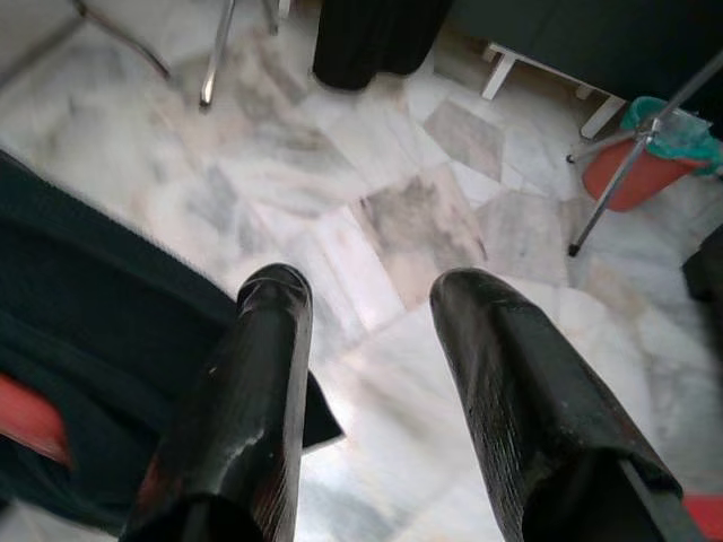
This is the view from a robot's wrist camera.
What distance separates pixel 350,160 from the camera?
~116.9 cm
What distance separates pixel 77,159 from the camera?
~96.1 cm
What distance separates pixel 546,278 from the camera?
~110.6 cm
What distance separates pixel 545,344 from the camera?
~6.7 cm
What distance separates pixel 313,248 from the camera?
~100.5 cm
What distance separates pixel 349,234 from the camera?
~104.7 cm
